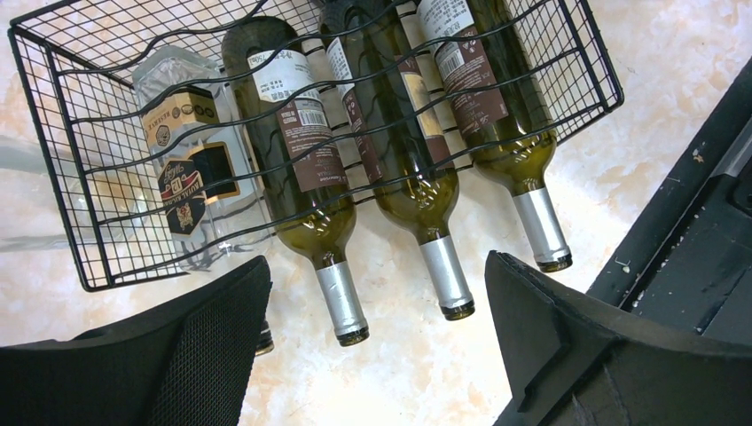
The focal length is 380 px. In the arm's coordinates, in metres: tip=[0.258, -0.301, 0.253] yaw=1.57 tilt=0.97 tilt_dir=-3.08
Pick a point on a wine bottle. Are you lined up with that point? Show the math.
Wine bottle: pixel (416, 201)
Where the gripper would land if it went straight down: (404, 256)
Offset right in the image ≈ 0.012 m
Offset up in the image ≈ 0.045 m
Image right, in the arm's axes = (cos(yaw), sin(yaw)) = (cos(1.57), sin(1.57)) = (0.001, 1.000)
Image up, in the arm's axes = (-sin(yaw), cos(yaw)) = (-1.000, 0.001)
Move = offset right × image right + offset up × image up = 0.012 × (0.001, 1.000) + 0.045 × (-1.000, 0.001) = (-0.045, 0.012) m
Target = tip + move = (0.258, -0.301) + (-0.045, 0.012) = (0.213, -0.289) m
Length of the move = √((-0.045)² + 0.012²) = 0.047 m
Lined up (within 0.02 m)? 0.047 ≥ 0.02, so no
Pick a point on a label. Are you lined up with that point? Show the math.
Label: pixel (189, 106)
Where the gripper would land if it went straight down: (404, 256)
Offset right in the image ≈ -0.180 m
Offset up in the image ≈ 0.127 m
Image right, in the arm's axes = (cos(yaw), sin(yaw)) = (cos(1.57), sin(1.57)) = (0.001, 1.000)
Image up, in the arm's axes = (-sin(yaw), cos(yaw)) = (-1.000, 0.001)
Move = offset right × image right + offset up × image up = -0.180 × (0.001, 1.000) + 0.127 × (-1.000, 0.001) = (-0.127, -0.180) m
Target = tip + move = (0.258, -0.301) + (-0.127, -0.180) = (0.131, -0.481) m
Length of the move = √((-0.127)² + (-0.180)²) = 0.220 m
Lined up (within 0.02 m)? 0.220 ≥ 0.02, so no
